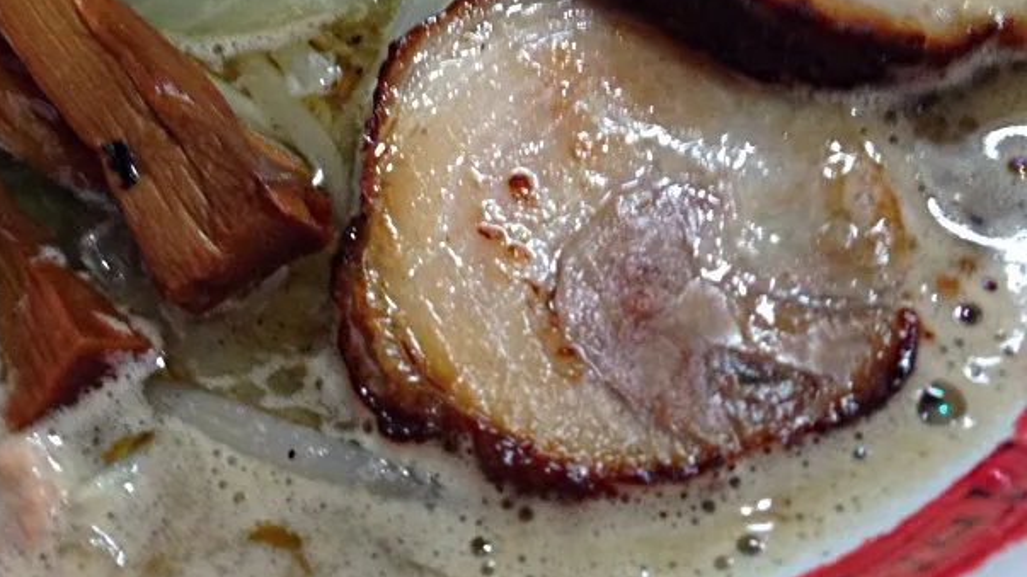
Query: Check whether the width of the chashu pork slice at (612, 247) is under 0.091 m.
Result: yes
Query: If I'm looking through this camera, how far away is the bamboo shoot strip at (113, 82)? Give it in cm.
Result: I'd say 21.7 cm.
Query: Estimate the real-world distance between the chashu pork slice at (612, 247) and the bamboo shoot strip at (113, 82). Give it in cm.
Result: About 6.1 cm apart.
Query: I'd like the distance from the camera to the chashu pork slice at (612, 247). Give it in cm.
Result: About 21.3 cm from the camera.
